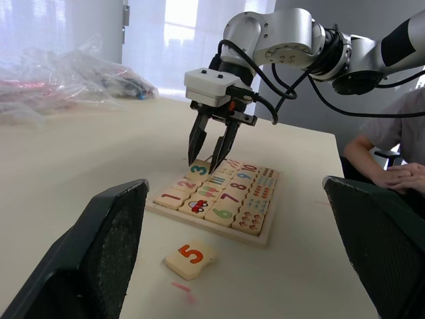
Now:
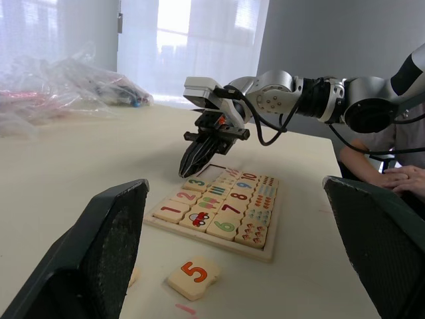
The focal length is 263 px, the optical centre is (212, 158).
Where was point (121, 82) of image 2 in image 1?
[126, 75]
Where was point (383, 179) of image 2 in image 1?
[386, 176]
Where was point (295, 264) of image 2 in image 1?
[289, 250]
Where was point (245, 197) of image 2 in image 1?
[244, 187]
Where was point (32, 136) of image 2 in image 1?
[39, 125]
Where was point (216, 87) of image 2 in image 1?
moved
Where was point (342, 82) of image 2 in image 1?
moved
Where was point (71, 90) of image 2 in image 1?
[77, 81]
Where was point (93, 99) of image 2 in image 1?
[99, 90]
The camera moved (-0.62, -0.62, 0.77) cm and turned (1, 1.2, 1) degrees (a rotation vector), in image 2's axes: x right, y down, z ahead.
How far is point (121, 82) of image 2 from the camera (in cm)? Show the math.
Same point in image 1: (126, 75)
Lens distortion: small
Corrected for the turn = (126, 75) rotated by (-1, -1.2, -1) degrees = (119, 81)
Shift in x = 119 - 121 = -2 px, too small to triangulate
Estimated depth ≈ 81.4 cm
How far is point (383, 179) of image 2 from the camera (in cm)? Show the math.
Same point in image 1: (386, 176)
Lens distortion: small
Corrected for the turn = (386, 176) rotated by (-1, -1.2, -1) degrees = (379, 177)
Shift in x = 379 - 383 = -4 px, too small to triangulate
Estimated depth ≈ 83.1 cm
